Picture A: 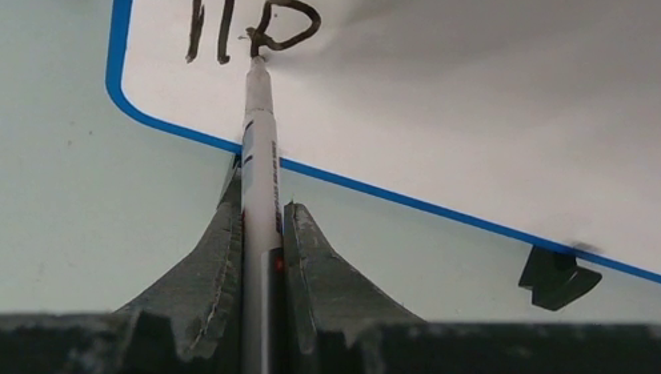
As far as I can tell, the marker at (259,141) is 157mm from the camera.
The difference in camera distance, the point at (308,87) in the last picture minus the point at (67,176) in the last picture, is -41mm.
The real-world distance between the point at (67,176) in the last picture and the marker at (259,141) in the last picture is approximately 124mm.
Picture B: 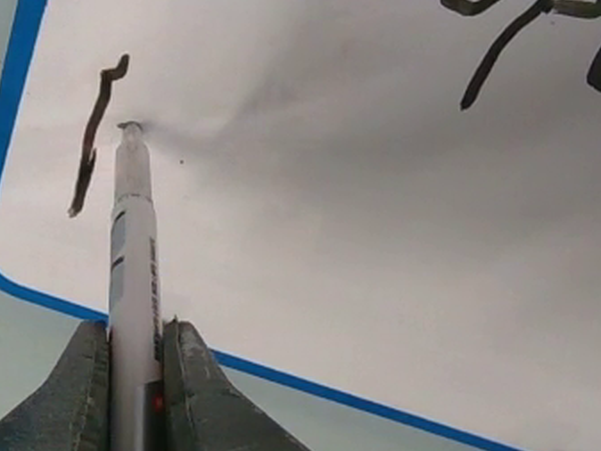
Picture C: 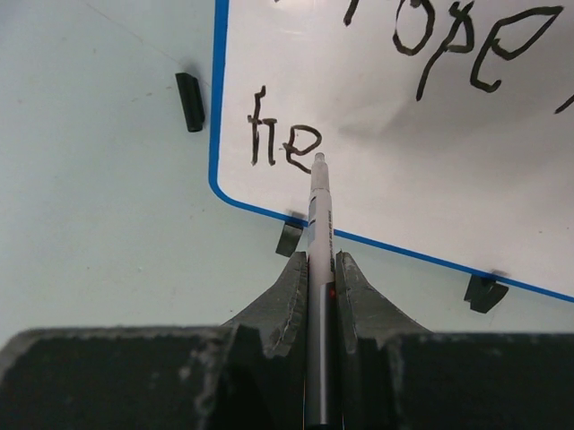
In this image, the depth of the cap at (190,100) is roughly 288mm.
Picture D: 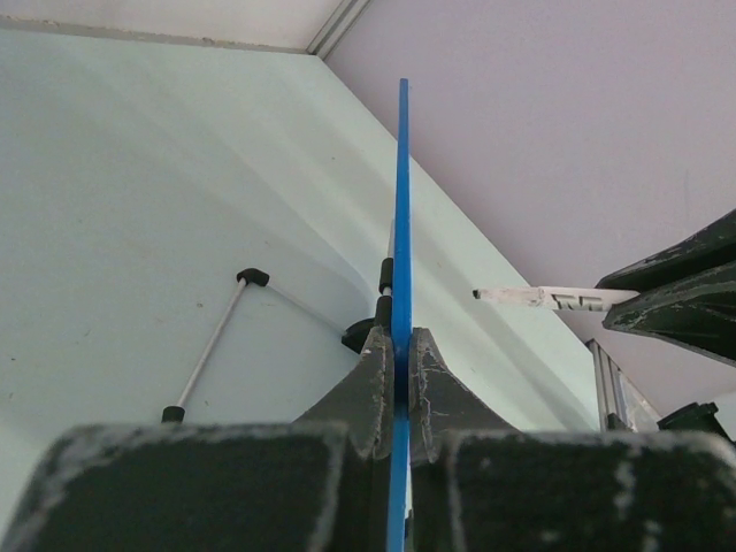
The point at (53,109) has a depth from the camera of 369mm.
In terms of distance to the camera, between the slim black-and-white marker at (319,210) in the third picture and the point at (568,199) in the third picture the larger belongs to the point at (568,199) in the third picture.
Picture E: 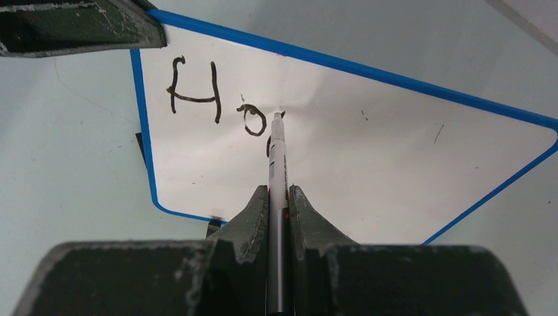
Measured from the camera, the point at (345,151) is 221mm away.
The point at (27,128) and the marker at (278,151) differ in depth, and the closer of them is the marker at (278,151).
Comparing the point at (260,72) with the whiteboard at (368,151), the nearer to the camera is the point at (260,72).
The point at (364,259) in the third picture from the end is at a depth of 294mm.
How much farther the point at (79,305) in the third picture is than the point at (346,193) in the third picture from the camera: 56mm.
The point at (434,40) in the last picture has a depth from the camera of 372mm.
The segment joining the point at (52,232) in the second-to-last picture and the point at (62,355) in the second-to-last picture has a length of 83mm.
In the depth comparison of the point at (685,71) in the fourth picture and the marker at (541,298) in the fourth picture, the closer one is the marker at (541,298) in the fourth picture.
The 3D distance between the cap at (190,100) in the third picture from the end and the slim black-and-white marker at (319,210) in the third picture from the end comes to 174mm.
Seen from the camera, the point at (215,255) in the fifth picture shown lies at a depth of 39mm.
